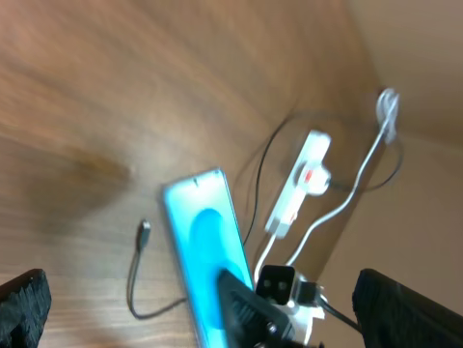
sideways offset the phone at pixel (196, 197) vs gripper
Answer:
Close to 0.5 cm left.
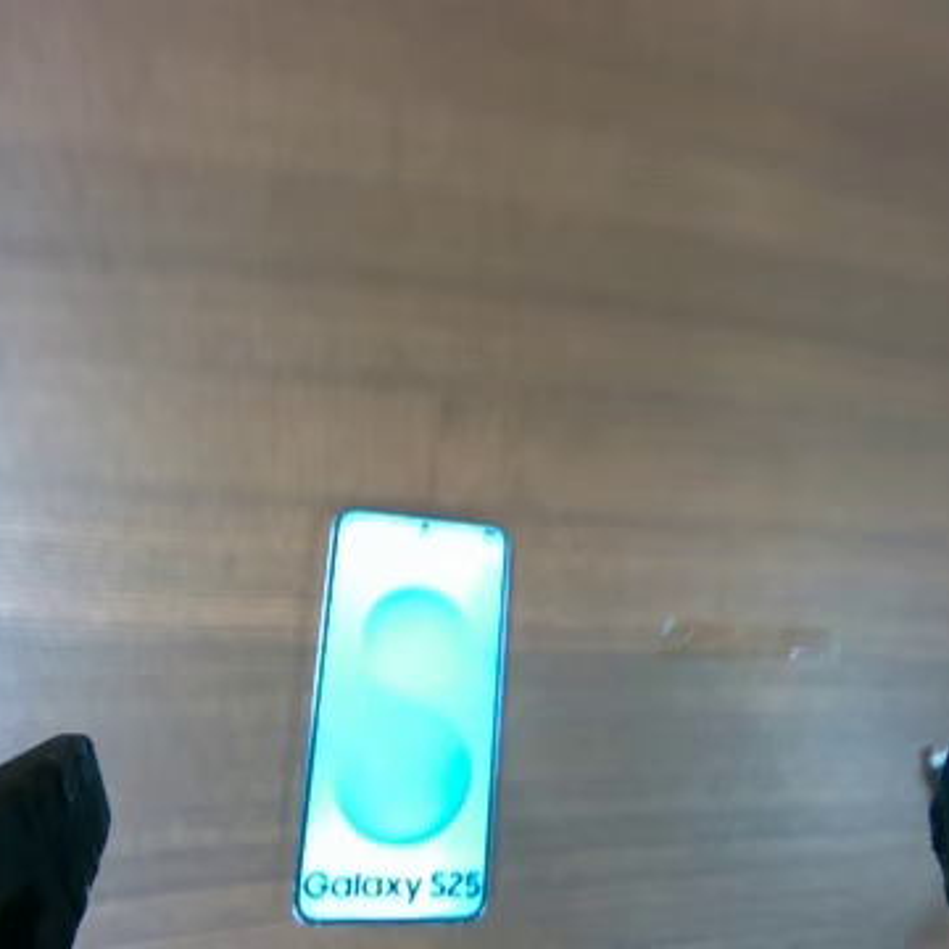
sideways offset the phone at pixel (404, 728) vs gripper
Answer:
Close to 4.6 cm left.
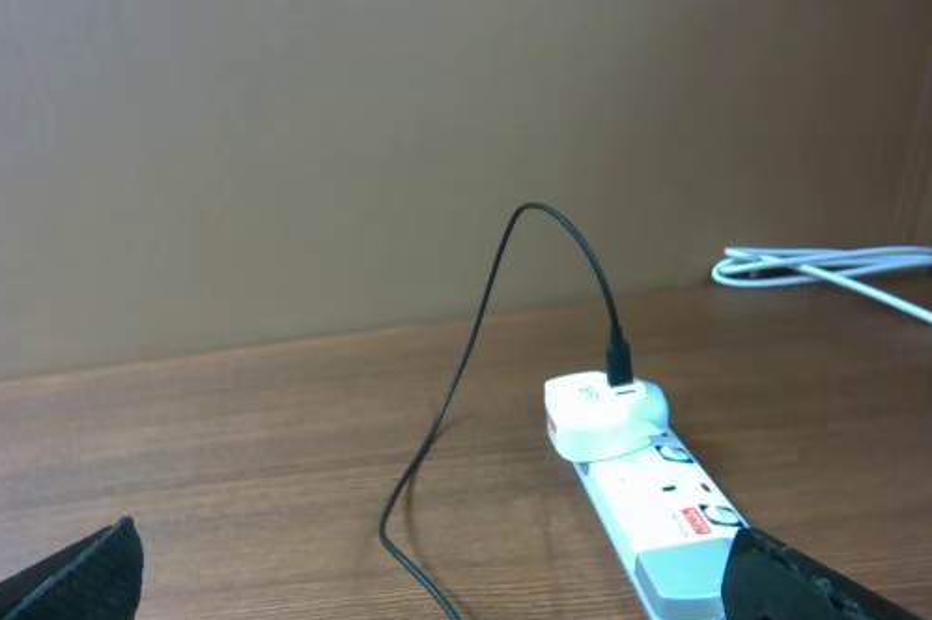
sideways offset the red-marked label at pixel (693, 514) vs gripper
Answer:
Close to 13.2 cm right.
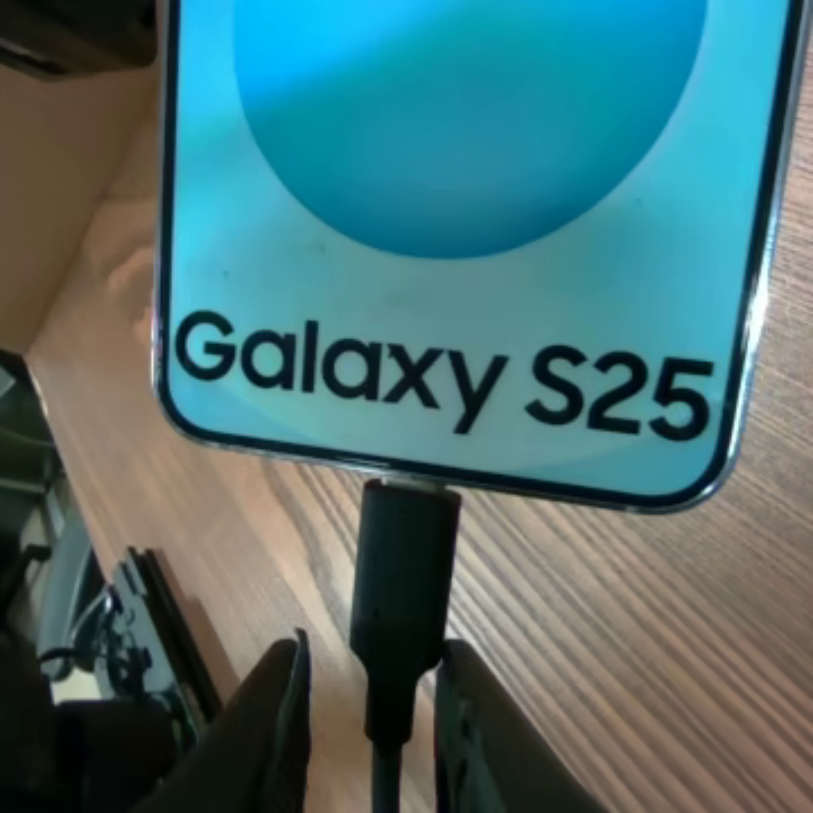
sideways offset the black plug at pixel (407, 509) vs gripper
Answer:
Close to 0.5 cm right.
